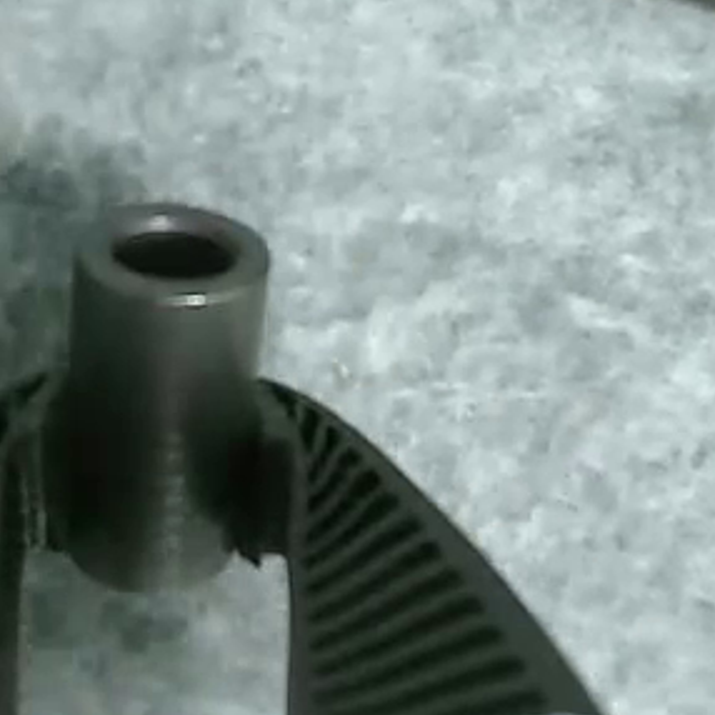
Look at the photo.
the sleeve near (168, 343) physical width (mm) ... 20
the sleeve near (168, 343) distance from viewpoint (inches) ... 3.8
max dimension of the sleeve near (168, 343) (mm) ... 36
